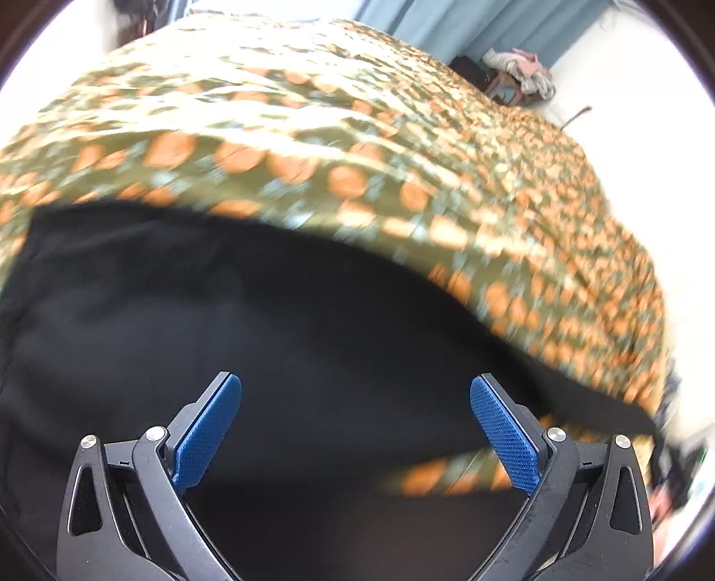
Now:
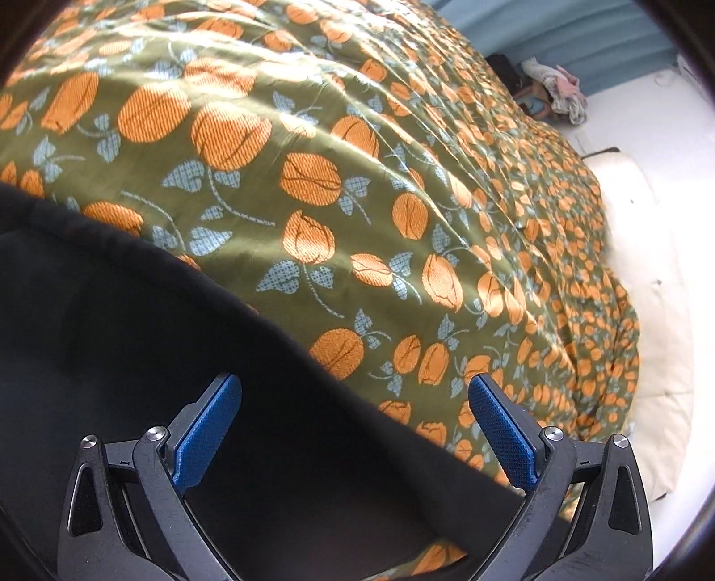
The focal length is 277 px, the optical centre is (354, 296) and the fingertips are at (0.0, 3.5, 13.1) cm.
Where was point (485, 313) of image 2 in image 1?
[487, 254]
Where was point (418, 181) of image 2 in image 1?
[414, 175]
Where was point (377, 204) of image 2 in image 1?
[389, 192]
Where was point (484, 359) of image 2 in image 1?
[501, 288]
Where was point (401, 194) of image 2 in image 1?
[402, 184]
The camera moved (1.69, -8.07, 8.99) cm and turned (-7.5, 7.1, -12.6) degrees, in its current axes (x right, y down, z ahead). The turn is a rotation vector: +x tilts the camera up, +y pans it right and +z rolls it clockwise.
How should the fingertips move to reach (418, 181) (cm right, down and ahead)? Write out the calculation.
Same point in image 1: (414, 175)
Lens distortion: too large to triangulate
Depth by eye: about 23.3 cm
Right of the camera: about 5.9 cm
Down from the camera: about -10.5 cm
From the fingertips = (right, down, depth) - fingertips = (5.9, -10.5, 23.3) - (0.0, 3.5, 13.1) = (5.9, -14.0, 10.2) cm
Between the fingers? no
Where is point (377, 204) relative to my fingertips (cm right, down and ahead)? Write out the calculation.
Same point in image 1: (389, 192)
Lens distortion: too large to triangulate
Depth by eye: about 19.2 cm
Right of the camera: about 1.7 cm
Down from the camera: about -6.6 cm
From the fingertips = (right, down, depth) - fingertips = (1.7, -6.6, 19.2) - (0.0, 3.5, 13.1) = (1.7, -10.1, 6.1) cm
Between the fingers? no
